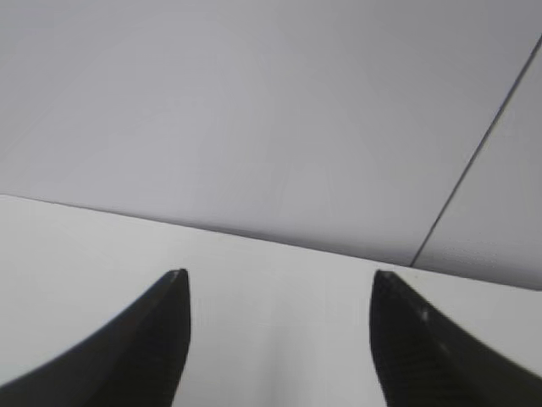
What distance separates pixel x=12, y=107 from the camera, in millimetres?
291 mm
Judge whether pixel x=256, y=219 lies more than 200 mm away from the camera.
Yep
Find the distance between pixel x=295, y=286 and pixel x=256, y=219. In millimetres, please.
86 mm
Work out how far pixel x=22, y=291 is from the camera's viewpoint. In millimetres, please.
255 mm
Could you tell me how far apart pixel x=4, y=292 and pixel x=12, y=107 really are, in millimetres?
126 mm
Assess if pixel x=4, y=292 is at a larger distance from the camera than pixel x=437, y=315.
Yep
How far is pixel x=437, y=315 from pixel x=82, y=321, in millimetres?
217 mm
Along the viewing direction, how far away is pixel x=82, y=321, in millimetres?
244 mm
